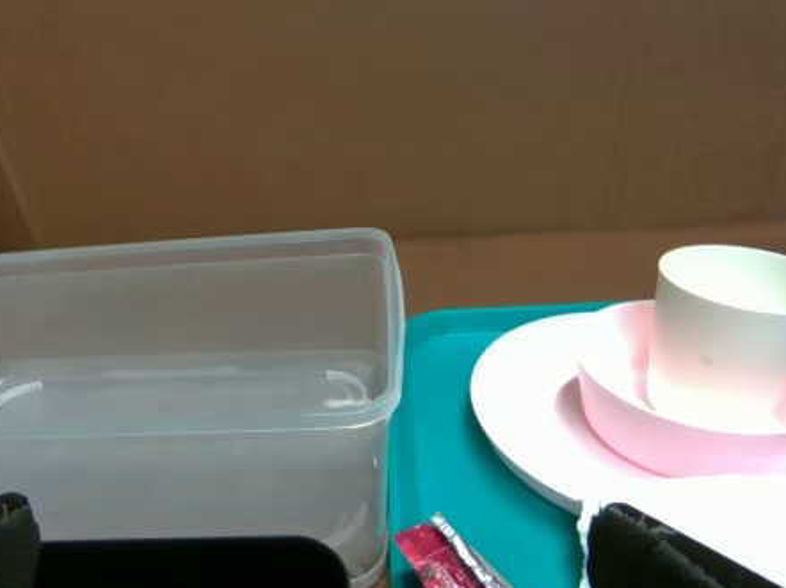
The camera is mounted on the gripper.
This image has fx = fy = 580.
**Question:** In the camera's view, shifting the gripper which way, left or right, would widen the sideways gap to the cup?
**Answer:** Left.

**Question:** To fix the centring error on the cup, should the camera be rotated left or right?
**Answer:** Right.

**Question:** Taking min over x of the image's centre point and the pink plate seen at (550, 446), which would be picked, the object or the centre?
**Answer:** The centre.

